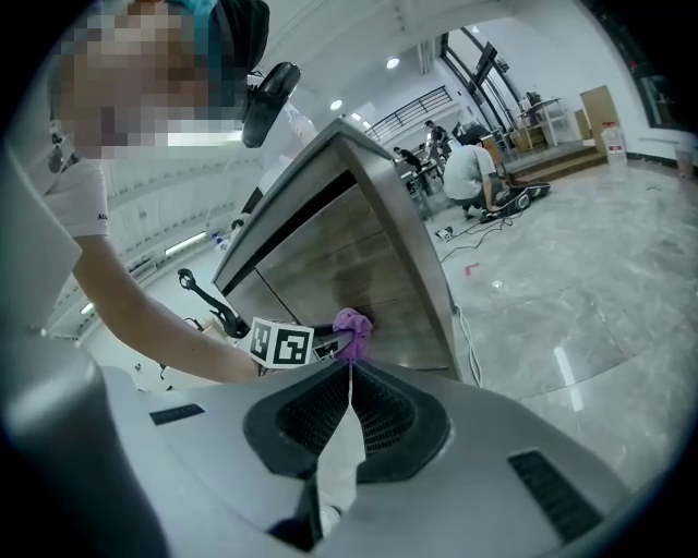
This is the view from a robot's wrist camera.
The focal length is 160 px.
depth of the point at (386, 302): 0.32m
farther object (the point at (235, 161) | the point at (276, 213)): the point at (235, 161)
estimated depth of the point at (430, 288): 0.30m
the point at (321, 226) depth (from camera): 0.28m
